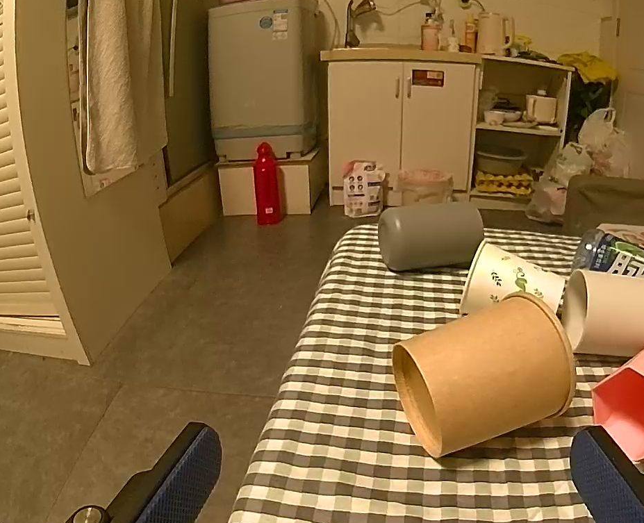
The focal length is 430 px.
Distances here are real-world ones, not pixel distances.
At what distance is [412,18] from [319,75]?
62.8 cm

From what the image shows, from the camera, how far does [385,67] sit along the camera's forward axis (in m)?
1.853

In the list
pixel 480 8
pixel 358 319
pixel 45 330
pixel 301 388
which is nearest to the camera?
pixel 301 388

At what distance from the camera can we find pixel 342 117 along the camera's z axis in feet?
6.522

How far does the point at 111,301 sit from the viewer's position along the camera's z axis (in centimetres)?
126.9

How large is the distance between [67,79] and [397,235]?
1092mm

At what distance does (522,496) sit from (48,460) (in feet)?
3.472

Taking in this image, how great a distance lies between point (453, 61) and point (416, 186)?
650mm

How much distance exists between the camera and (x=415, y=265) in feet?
1.455

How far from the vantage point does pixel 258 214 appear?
2038mm

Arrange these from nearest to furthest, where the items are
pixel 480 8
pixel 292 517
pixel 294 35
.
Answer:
pixel 292 517, pixel 294 35, pixel 480 8

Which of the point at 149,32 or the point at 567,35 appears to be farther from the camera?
the point at 567,35

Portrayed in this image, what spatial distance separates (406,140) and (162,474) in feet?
6.720

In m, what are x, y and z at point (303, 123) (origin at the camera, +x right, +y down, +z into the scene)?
(-0.103, -0.648, 1.951)

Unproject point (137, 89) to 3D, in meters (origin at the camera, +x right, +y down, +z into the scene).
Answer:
(-0.631, -0.577, 1.252)

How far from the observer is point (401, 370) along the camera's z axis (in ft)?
0.873

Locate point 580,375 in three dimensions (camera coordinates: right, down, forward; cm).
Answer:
(20.1, 8.7, 28.2)

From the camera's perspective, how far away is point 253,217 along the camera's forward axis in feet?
6.968

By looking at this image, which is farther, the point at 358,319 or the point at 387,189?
the point at 387,189

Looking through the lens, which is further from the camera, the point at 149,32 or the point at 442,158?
the point at 442,158

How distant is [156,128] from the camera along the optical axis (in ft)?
4.715

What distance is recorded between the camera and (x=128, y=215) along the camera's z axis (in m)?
1.366

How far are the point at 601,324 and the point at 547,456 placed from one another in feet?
0.385
